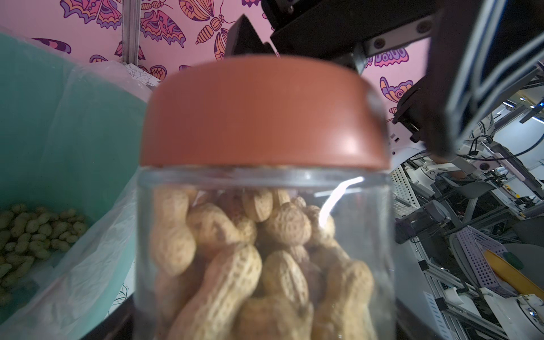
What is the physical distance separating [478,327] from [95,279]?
1.03 metres

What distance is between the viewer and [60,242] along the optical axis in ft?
0.91

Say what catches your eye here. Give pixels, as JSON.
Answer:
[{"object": "brown lid", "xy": [262, 112]}, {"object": "clear jar", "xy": [265, 250]}]

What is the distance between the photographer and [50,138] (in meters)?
0.22

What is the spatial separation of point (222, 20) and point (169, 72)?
0.27 metres

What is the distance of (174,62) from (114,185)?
0.55m

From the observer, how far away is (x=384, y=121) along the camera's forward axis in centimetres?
6.5

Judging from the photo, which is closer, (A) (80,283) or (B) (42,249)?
(A) (80,283)

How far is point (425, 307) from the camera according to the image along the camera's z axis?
579 millimetres

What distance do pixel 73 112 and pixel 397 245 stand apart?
0.94 metres

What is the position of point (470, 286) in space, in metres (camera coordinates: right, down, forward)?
(0.811, 0.439, 0.744)

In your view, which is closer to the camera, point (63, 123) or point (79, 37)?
point (63, 123)

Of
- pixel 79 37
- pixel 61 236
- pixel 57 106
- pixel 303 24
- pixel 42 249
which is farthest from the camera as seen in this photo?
pixel 79 37

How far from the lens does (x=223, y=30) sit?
58.4 cm

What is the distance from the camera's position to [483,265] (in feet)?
3.48

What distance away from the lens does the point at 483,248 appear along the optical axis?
114.8 cm

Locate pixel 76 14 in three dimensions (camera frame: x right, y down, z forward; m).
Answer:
(-0.456, -0.350, 0.467)

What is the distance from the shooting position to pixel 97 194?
28.0cm
